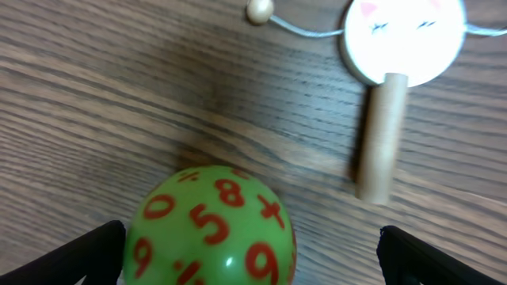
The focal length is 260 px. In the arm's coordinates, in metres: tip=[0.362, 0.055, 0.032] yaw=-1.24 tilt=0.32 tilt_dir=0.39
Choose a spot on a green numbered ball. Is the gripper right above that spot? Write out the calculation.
Green numbered ball: pixel (211, 237)
Going straight down, the gripper lands at: (251, 234)
Offset right in the picture ≈ -0.010 m
Offset up in the picture ≈ 0.010 m
Picture right, in the arm's axes = (cos(yaw), sin(yaw)) = (cos(-1.24), sin(-1.24)) = (0.325, -0.946)
Picture up, in the arm's axes = (-sin(yaw), cos(yaw)) = (0.946, 0.325)
Move = offset right × picture right + offset up × picture up = -0.010 × (0.325, -0.946) + 0.010 × (0.946, 0.325) = (0.006, 0.013) m
Target = tip + move = (0.362, 0.055) + (0.006, 0.013) = (0.368, 0.068) m
Length of the move = √(0.006² + 0.013²) = 0.014 m
Lined up (within 0.02 m)? 0.014 < 0.02, so yes
